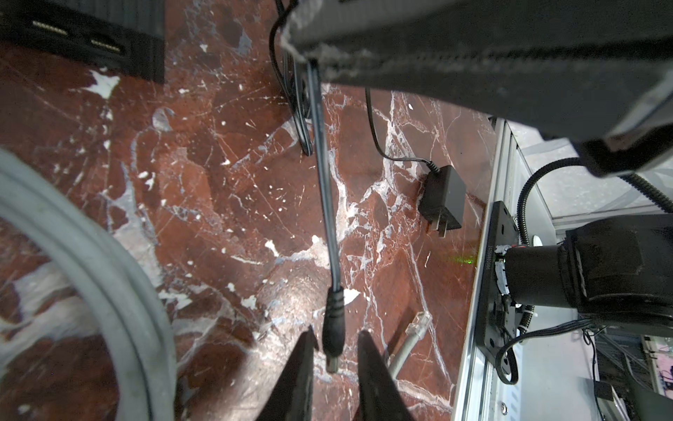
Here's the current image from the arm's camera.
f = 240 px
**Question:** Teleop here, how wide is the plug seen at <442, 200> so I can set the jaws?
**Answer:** The plug seen at <442, 200>: about 4.3 cm.

